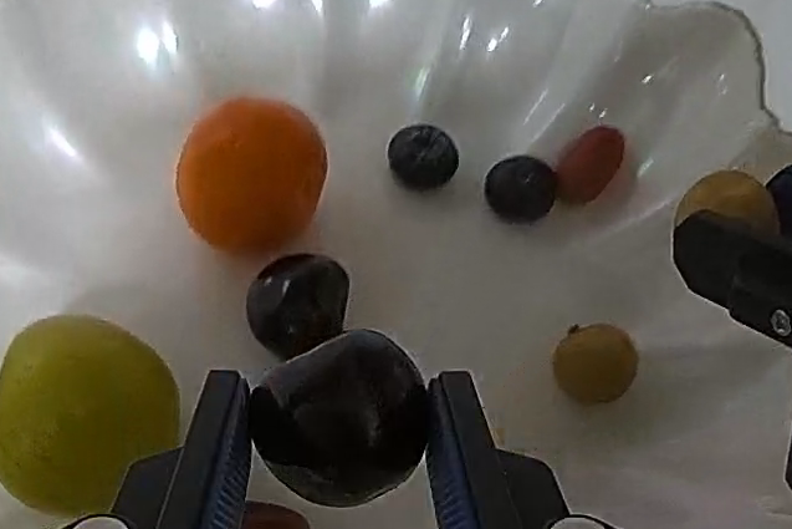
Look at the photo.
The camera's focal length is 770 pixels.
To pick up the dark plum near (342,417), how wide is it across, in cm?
2.8 cm
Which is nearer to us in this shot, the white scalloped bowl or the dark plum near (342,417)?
the dark plum
